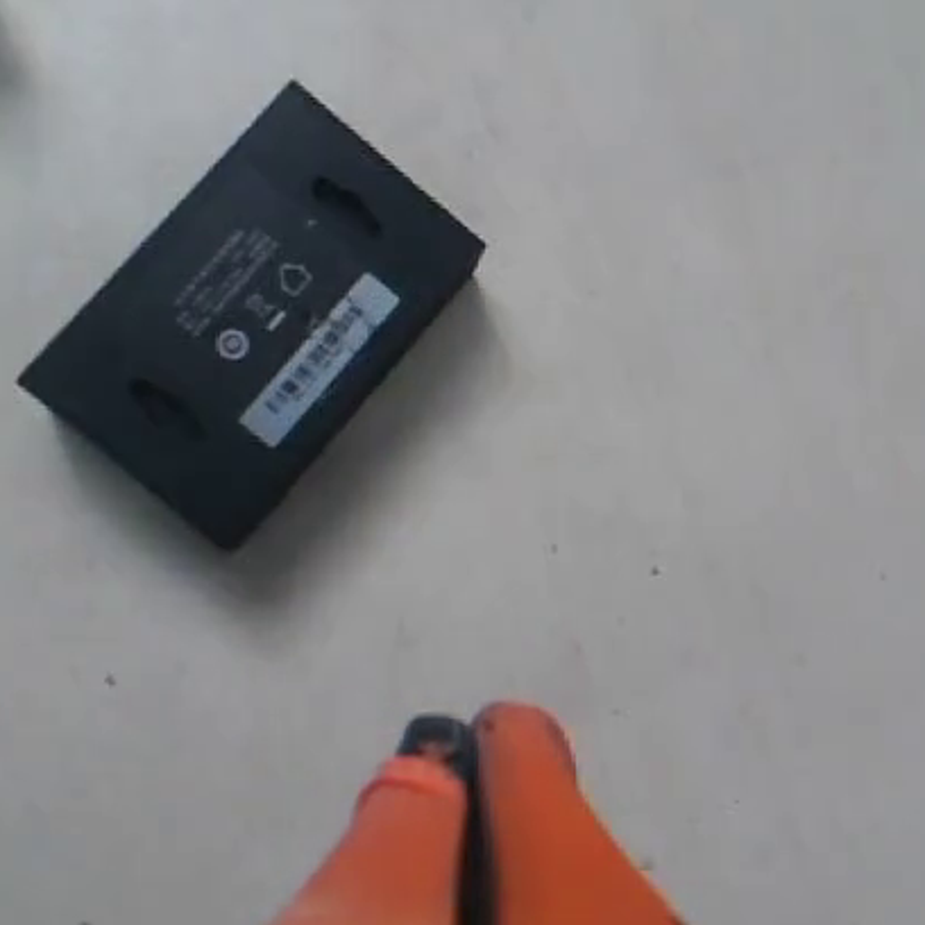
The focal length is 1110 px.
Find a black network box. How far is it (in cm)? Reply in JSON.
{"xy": [286, 284], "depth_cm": 21.9}
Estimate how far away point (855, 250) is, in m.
0.259
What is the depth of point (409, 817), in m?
0.091
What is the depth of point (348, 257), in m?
0.221
